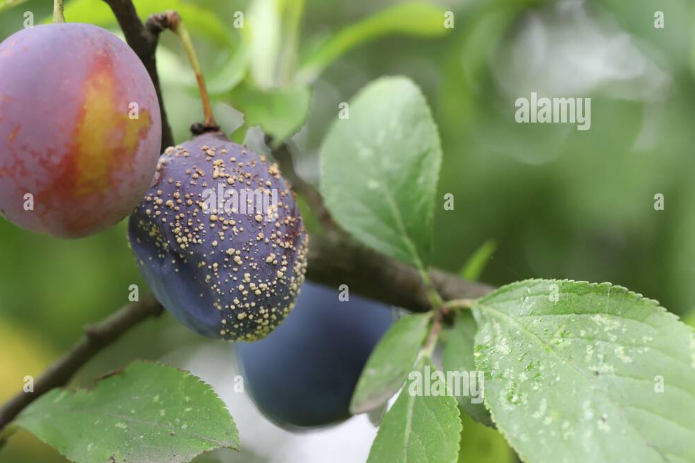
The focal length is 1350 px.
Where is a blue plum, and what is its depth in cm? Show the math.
Pixel: (220, 239)
Opposite edges: (190, 141), (251, 337)
Apparent size = √((251 - 190)² + (337 - 141)²) = 205 px
True size ≈ 4.0 cm
Distance from the camera = focal length × true size / apparent size = 1350 × 4.0 / 205 = 26.3 cm
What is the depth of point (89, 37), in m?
0.24
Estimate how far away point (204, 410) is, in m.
0.26
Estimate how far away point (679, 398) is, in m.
0.24
